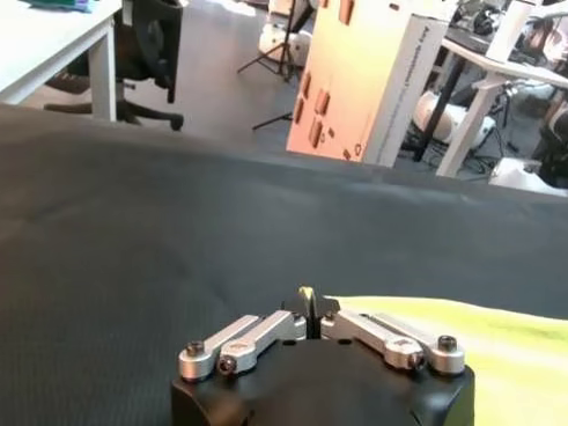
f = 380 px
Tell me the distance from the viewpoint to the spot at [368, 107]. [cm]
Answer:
105.9 centimetres, roughly.
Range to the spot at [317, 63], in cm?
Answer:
That's 144.7 centimetres.
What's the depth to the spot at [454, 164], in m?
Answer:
The spot at [454, 164] sits about 1.433 metres away.
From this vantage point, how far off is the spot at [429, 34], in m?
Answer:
0.907 metres.
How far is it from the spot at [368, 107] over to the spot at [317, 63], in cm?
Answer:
Approximately 48.7 centimetres.
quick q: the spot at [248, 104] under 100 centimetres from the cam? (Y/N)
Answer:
N
